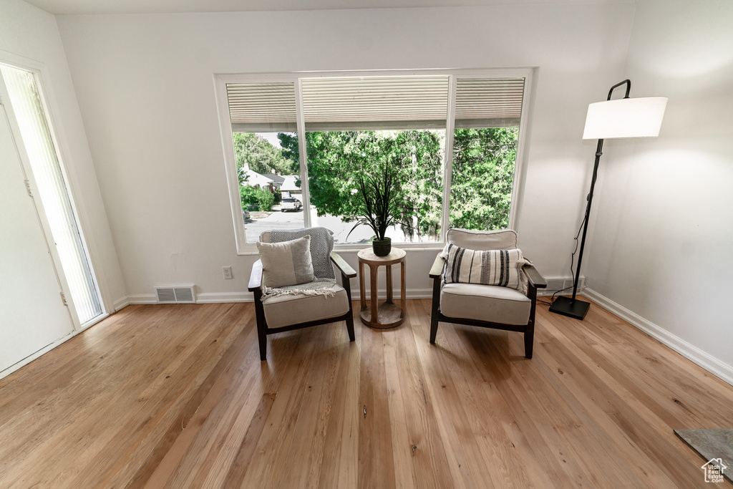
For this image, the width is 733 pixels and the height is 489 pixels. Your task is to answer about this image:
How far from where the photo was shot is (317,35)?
8.30ft

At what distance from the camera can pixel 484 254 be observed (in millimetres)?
2379

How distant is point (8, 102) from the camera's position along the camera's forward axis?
2.16 metres

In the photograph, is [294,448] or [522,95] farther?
[522,95]

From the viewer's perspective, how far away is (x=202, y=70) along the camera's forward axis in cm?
260

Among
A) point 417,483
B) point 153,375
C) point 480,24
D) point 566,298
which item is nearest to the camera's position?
point 417,483

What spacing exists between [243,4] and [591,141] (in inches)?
132

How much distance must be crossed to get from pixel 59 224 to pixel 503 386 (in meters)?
3.90

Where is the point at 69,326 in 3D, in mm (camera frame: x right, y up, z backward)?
(-2643, -725, -2543)

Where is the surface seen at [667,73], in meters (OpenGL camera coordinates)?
(2.36, 1.34, -2.24)

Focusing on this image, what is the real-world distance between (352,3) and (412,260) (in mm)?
2371

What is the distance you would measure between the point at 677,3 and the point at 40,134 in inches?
206

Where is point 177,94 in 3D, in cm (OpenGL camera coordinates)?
(-174, 139, -264)

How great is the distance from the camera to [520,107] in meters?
2.80

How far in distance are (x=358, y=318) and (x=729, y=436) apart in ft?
7.73

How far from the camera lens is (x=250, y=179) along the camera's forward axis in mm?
2951

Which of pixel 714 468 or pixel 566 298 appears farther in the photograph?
pixel 566 298

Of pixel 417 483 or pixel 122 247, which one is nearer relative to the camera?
pixel 417 483

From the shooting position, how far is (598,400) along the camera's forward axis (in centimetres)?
174

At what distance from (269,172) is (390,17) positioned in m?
1.78

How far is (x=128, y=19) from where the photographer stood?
2500 mm

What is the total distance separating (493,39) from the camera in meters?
2.54

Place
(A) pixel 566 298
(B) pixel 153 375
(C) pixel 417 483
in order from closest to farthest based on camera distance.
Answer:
(C) pixel 417 483, (B) pixel 153 375, (A) pixel 566 298
